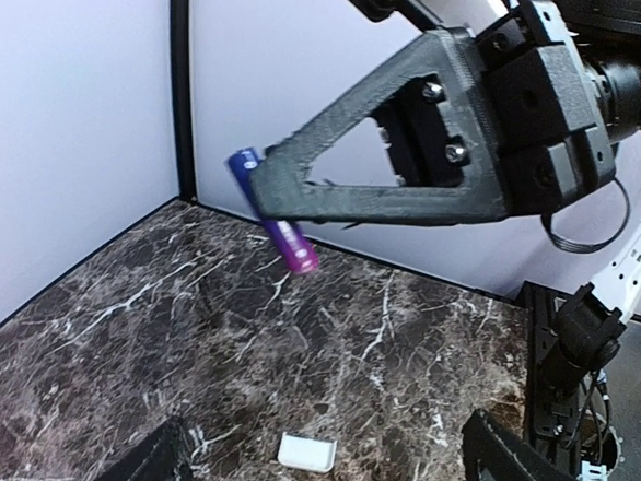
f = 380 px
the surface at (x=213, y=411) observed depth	37.7 cm
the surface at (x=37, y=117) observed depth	43.2 cm
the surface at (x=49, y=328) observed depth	43.3 cm
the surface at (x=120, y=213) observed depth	65.8 cm
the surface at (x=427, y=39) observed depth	10.3 cm
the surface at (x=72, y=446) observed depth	30.5 cm
